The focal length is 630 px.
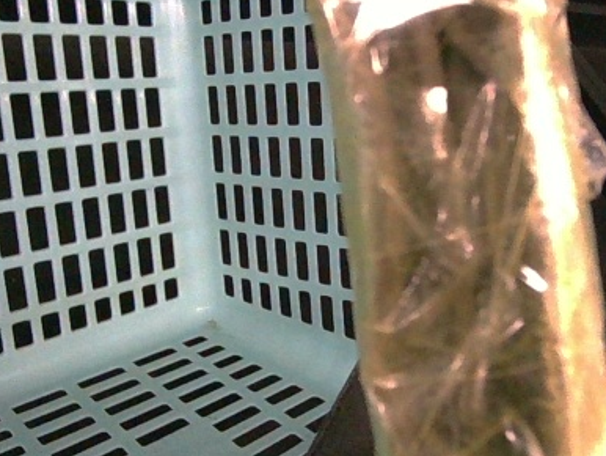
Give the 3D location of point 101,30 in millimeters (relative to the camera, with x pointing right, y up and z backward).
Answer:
(-98, 97, -314)

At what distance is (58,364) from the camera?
0.331 meters

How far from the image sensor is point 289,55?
0.951 ft

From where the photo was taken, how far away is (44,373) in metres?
0.327

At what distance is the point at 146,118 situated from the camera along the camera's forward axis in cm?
32.7

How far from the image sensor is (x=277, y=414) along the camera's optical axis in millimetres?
288

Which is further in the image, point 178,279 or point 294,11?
point 178,279

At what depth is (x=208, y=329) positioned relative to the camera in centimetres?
36.8

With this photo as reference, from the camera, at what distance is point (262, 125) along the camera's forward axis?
0.313 metres

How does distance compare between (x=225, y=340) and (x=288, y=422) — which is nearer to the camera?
(x=288, y=422)

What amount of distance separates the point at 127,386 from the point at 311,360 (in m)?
0.089

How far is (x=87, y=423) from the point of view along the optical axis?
0.292 metres

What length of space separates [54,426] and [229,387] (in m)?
0.077

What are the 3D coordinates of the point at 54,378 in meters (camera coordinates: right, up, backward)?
(-0.122, -0.074, -0.327)

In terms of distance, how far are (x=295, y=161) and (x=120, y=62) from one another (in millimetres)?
107

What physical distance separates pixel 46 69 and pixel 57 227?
0.247 ft
